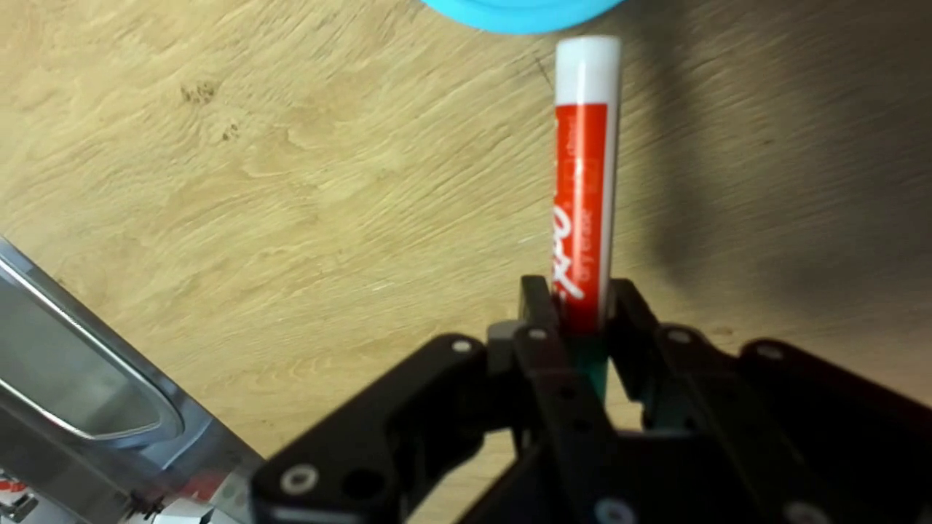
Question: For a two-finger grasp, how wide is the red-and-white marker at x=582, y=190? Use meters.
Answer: about 0.015 meters

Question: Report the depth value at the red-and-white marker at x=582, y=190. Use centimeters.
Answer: about 14.2 centimeters

